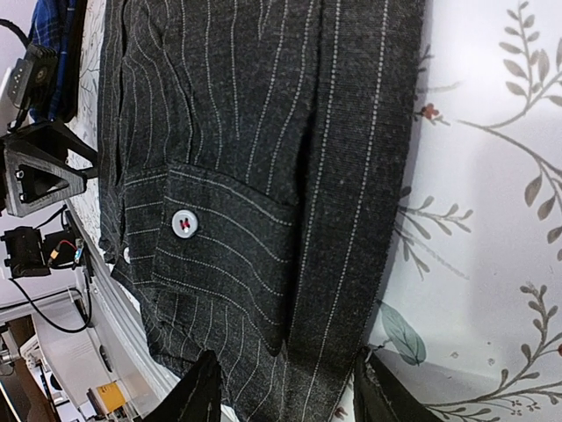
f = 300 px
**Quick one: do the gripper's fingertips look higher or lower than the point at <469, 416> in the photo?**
higher

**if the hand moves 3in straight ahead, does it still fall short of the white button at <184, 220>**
nope

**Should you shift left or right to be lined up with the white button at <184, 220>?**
left

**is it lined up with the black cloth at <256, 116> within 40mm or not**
nope

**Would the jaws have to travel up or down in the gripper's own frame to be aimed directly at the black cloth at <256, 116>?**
up

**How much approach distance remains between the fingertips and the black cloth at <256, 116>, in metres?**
0.030m

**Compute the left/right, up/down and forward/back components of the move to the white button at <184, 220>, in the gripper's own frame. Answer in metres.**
0.040m left, then 0.034m up, then 0.041m forward

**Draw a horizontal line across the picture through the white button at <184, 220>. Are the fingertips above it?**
nope

